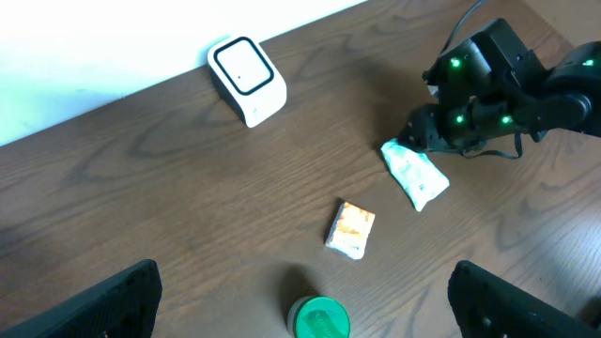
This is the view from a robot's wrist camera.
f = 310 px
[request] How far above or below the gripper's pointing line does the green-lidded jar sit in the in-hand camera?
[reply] 24.0 centimeters down.
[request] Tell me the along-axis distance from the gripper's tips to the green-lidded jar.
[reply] About 17.5 centimeters.
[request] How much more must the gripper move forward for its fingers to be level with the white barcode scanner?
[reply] About 42.2 centimeters.
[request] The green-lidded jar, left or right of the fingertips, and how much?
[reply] 1.8 centimeters right.
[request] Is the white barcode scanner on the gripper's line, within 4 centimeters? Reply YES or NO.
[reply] NO.
